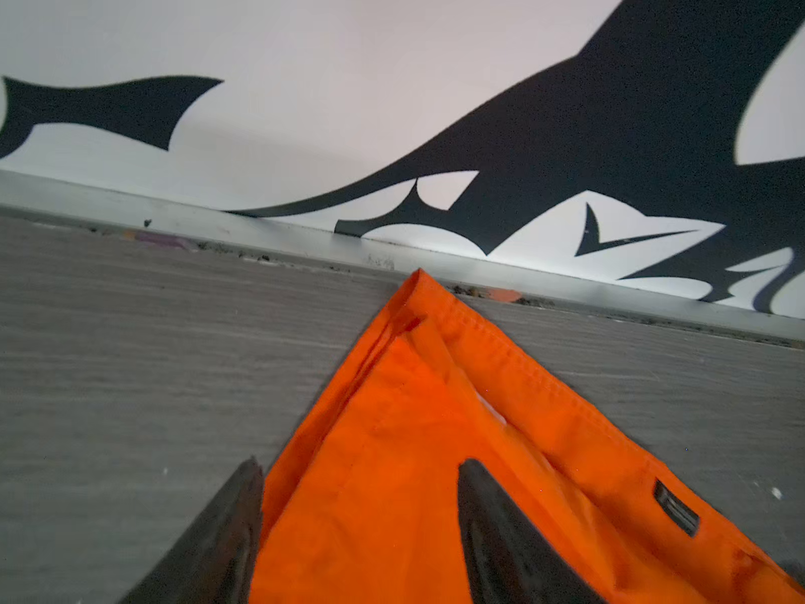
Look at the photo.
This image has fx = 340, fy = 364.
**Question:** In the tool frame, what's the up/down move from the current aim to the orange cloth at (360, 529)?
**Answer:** down 92 millimeters

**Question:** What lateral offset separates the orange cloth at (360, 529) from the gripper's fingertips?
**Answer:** right 3 millimeters

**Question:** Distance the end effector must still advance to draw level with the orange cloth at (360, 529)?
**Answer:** 41 millimeters

